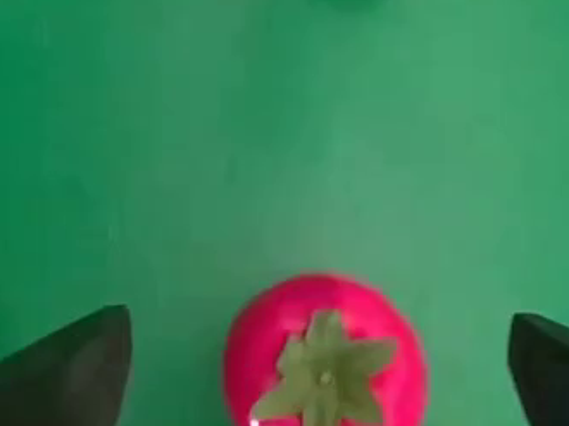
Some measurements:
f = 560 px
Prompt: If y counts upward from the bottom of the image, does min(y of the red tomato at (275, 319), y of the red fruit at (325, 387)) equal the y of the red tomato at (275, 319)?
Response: No

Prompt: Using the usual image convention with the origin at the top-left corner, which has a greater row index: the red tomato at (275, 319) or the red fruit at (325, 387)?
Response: The red fruit

